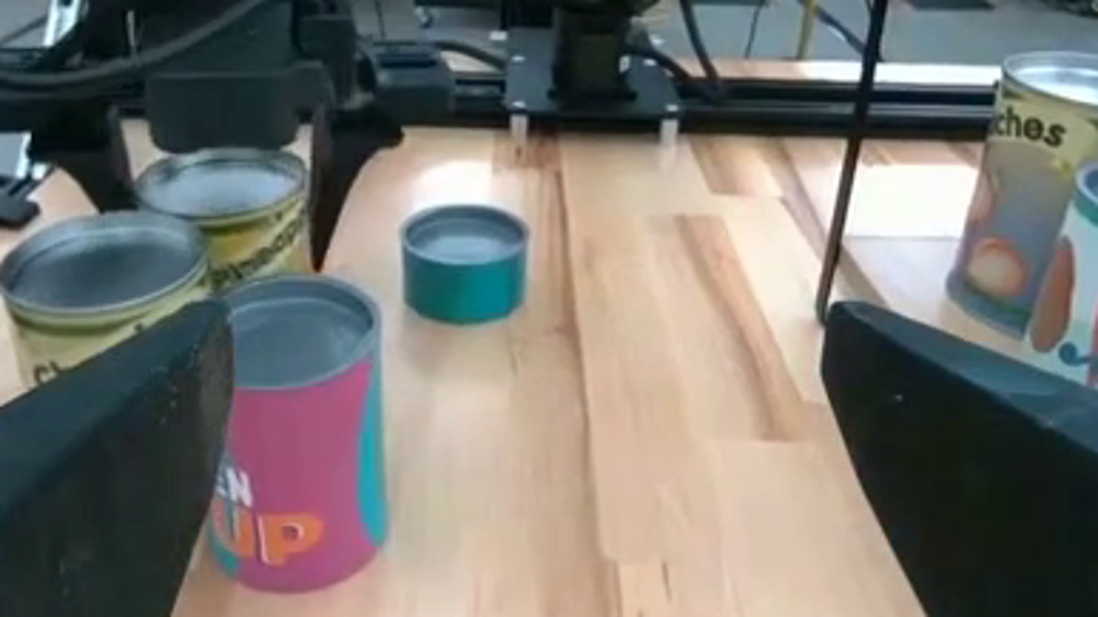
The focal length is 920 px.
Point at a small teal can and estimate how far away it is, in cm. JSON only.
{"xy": [465, 263], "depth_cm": 43.7}
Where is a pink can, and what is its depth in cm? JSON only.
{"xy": [302, 427], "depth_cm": 27.4}
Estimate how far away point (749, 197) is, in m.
0.573
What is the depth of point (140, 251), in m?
0.312
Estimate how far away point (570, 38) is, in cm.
66.1
